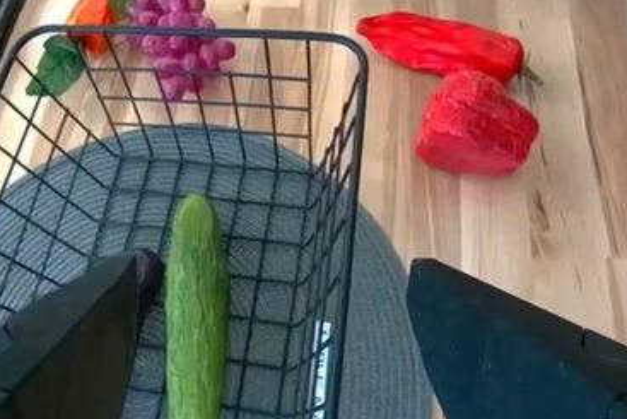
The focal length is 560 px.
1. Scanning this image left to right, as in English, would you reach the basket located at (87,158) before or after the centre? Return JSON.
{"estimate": "before"}
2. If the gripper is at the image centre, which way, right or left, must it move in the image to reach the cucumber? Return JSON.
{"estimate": "left"}
